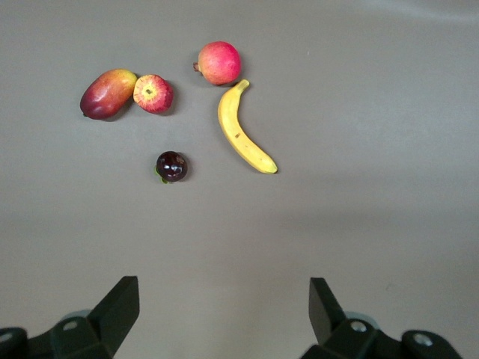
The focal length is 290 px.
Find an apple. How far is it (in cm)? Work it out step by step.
Location: (153, 93)
Edge pixels: (136, 81), (170, 106)
Apparent size = √((170 - 136)² + (106 - 81)²) = 42 px
True size ≈ 7.3 cm
Distance = focal length · true size / apparent size = 290 · 7.3 / 42 = 50.4 cm
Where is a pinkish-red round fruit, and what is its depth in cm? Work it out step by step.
Location: (218, 63)
Edge pixels: (203, 48), (236, 77)
Apparent size = √((236 - 203)² + (77 - 48)²) = 44 px
True size ≈ 7.7 cm
Distance = focal length · true size / apparent size = 290 · 7.7 / 44 = 50.8 cm
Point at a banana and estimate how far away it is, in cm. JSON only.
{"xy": [247, 149], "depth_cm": 56.0}
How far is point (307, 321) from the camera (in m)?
0.648
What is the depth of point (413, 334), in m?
0.099
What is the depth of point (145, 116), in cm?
59.0
